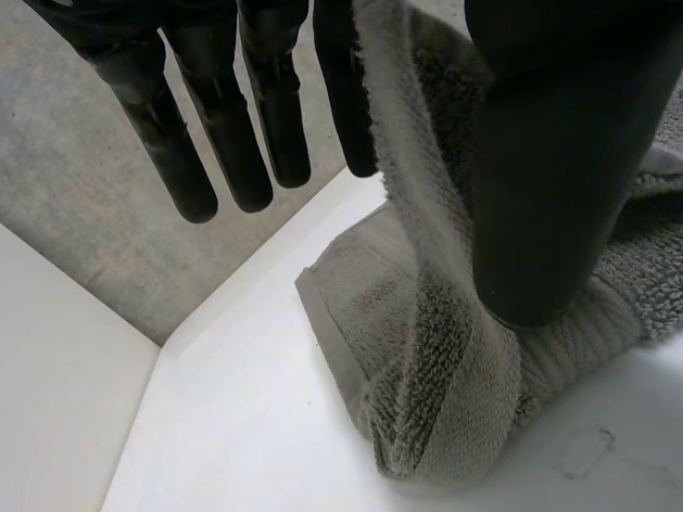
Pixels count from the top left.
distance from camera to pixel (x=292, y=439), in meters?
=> Somewhere near 0.224 meters.
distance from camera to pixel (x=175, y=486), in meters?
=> Somewhere near 0.283 meters.
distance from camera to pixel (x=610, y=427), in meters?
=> Somewhere near 0.118 meters.
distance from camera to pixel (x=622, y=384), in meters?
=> Somewhere near 0.124 meters.
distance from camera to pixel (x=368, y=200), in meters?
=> Somewhere near 0.450 meters.
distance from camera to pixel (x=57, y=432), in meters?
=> Somewhere near 0.387 meters.
